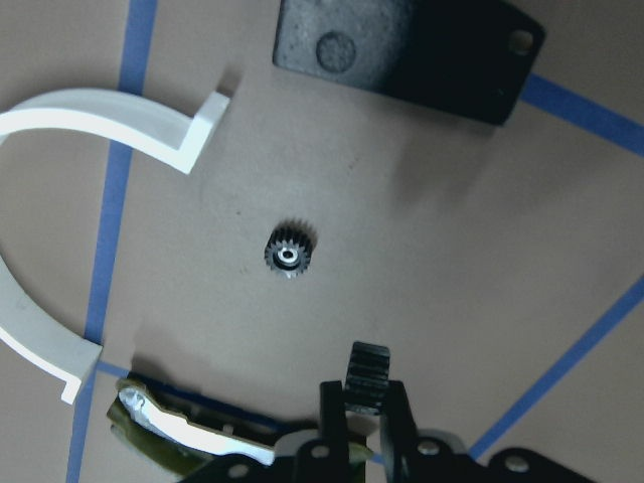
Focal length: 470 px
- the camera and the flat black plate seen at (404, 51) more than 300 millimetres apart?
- No.
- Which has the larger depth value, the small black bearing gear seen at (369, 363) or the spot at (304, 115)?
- The spot at (304, 115).
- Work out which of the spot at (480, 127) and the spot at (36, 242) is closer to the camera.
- The spot at (480, 127).
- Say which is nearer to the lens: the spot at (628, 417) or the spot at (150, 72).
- The spot at (150, 72).
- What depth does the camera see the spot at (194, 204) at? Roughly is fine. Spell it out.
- Two hundred six millimetres.
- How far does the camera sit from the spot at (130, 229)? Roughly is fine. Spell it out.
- Two hundred sixteen millimetres.
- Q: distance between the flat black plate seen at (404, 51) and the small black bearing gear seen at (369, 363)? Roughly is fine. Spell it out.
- One hundred three millimetres.
